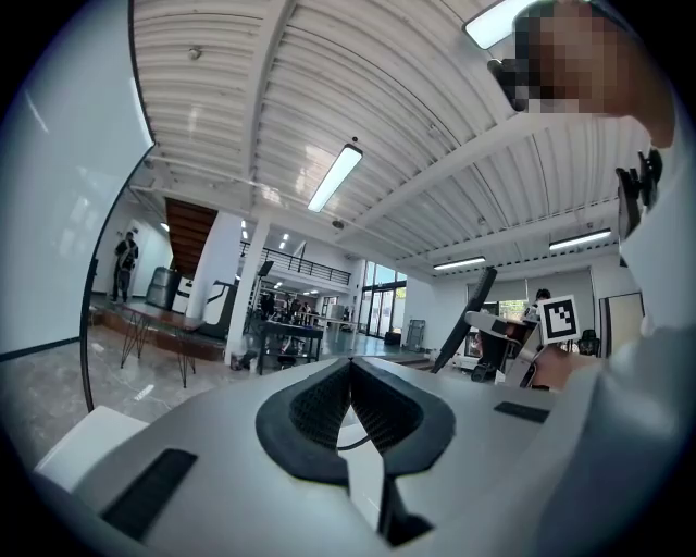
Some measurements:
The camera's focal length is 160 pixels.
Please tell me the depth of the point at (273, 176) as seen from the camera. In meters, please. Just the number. 2.055
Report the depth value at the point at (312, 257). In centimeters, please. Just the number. 561.9
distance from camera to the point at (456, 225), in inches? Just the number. 98.1
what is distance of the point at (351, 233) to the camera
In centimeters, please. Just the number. 309.9
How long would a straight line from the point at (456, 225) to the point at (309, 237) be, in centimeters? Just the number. 284.0
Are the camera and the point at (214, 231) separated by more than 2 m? Yes
